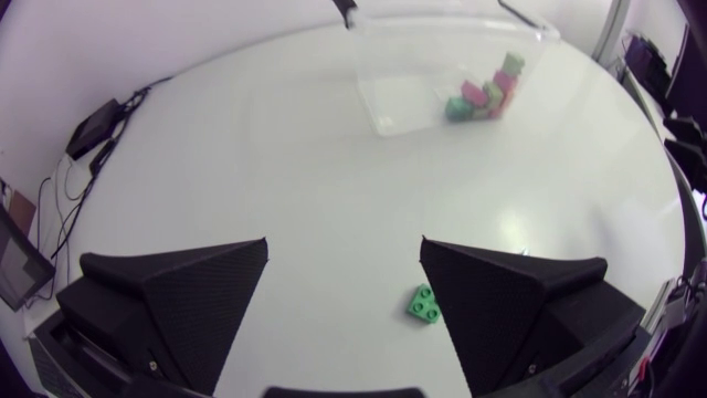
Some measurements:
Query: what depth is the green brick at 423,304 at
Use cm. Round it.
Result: 21 centimeters.
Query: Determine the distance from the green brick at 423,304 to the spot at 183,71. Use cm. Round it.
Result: 75 centimeters.
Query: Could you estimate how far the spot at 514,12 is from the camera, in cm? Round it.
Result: 25 centimeters.
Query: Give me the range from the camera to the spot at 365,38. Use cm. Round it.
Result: 19 centimeters.
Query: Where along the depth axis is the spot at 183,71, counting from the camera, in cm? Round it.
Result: 54 centimeters.
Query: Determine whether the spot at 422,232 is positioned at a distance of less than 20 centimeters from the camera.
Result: No.
